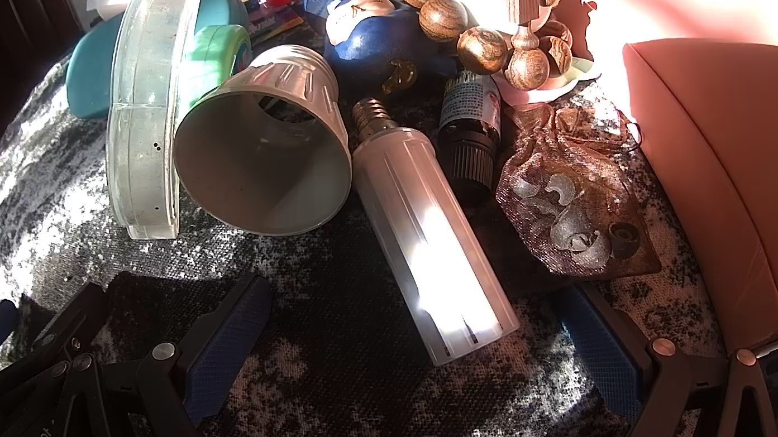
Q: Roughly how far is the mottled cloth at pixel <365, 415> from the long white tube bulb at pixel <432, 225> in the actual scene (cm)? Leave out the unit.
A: 5.9
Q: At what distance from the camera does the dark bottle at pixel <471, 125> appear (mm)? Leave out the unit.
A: 125
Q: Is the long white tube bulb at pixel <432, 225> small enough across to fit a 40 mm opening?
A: Yes
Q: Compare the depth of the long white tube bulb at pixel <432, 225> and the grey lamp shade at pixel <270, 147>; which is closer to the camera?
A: long white tube bulb
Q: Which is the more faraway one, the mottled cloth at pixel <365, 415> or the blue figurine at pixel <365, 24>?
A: blue figurine
